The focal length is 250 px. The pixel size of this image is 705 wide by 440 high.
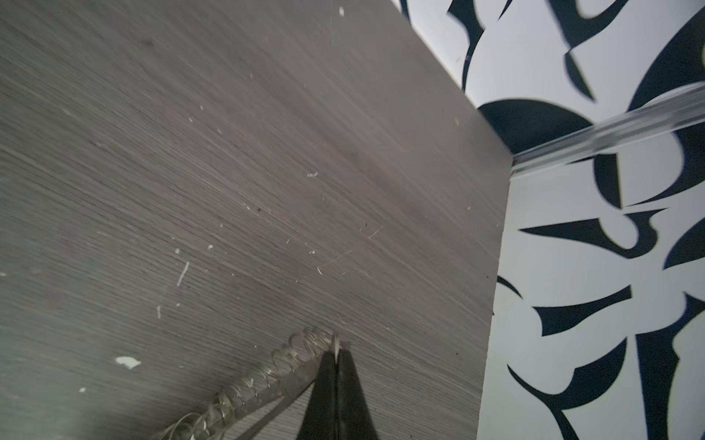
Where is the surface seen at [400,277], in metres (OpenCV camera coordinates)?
(0.073, 0.060, 0.287)

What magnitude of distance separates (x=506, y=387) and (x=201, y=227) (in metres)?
0.459

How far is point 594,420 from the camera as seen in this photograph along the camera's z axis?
0.285 m

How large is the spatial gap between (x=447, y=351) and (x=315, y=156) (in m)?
0.272

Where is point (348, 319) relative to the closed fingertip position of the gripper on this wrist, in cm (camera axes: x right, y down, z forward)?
(1.2, 3.9, 14.8)

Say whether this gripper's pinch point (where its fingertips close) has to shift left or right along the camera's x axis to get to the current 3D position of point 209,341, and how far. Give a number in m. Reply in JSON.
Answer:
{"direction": "left", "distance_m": 0.093}

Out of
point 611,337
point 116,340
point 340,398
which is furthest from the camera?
point 611,337

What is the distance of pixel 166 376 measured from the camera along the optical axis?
0.166m

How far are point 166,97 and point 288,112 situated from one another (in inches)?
3.97

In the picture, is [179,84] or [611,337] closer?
[179,84]

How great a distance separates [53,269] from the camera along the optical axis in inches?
5.82

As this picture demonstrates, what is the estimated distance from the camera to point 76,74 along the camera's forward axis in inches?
6.64

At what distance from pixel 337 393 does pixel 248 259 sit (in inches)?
6.04

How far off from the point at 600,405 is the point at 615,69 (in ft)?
1.414

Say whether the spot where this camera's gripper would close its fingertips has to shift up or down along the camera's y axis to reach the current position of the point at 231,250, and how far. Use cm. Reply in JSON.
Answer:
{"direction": "up", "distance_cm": 3.0}

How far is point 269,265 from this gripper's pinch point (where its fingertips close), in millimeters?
132

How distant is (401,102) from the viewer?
34.2 cm

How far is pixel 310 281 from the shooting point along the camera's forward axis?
0.229 metres

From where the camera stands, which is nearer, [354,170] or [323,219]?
[323,219]

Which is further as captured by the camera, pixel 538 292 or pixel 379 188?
pixel 538 292

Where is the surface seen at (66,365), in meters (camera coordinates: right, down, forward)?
(-0.158, 0.078, 0.144)

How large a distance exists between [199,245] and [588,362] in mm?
467

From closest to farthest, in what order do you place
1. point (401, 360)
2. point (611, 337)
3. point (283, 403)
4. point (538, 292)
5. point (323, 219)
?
point (283, 403) → point (323, 219) → point (401, 360) → point (611, 337) → point (538, 292)

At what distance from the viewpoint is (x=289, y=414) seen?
0.200 m

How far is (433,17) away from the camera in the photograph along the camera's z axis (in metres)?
0.399

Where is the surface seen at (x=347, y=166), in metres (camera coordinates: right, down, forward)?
(0.011, -0.058, 0.273)

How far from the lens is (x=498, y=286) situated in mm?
451
